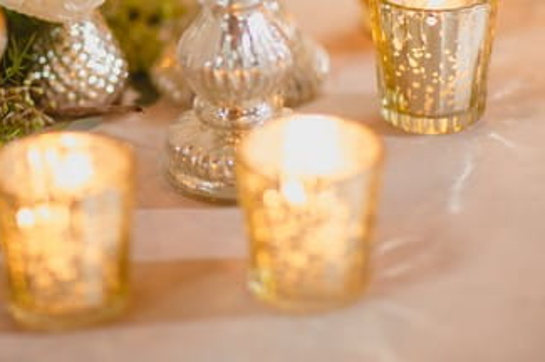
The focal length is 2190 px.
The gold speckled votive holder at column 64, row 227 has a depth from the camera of 0.795 metres.
